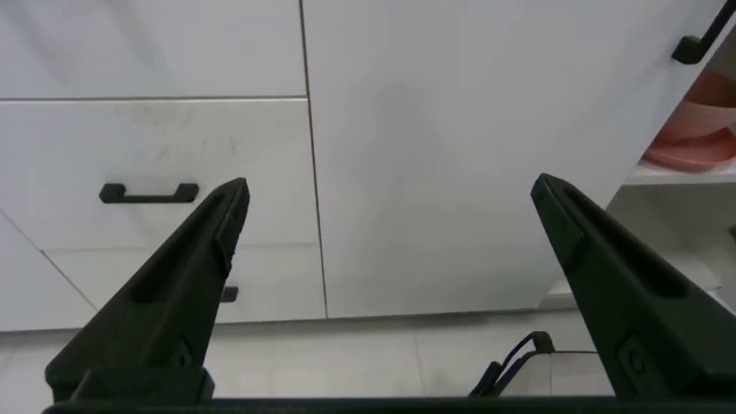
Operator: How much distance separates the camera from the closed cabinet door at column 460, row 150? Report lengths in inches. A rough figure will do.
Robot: Looks like 16 in.
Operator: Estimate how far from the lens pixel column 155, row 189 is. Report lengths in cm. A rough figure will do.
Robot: Estimated at 41 cm.
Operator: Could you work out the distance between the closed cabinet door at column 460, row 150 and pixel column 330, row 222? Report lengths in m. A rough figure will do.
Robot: roughly 0.18 m
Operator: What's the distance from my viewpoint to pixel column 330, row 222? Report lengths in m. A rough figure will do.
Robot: I'd say 0.47 m.
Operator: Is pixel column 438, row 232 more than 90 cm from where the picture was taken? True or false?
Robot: false
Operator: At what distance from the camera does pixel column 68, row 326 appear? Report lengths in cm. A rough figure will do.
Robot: I'd say 64 cm.
